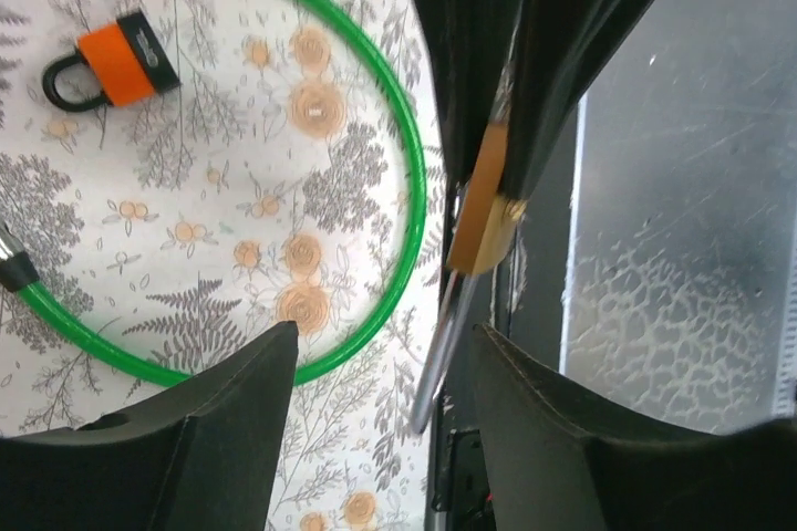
Prompt: How far away does the orange OPEL padlock sit from the point where this was shot?
A: 27.8 centimeters B: 15.0 centimeters C: 8.1 centimeters D: 4.4 centimeters
Response: A

Prompt: how long the orange OPEL padlock is?
A: 12.6 centimeters B: 4.2 centimeters C: 2.4 centimeters D: 7.3 centimeters
Response: D

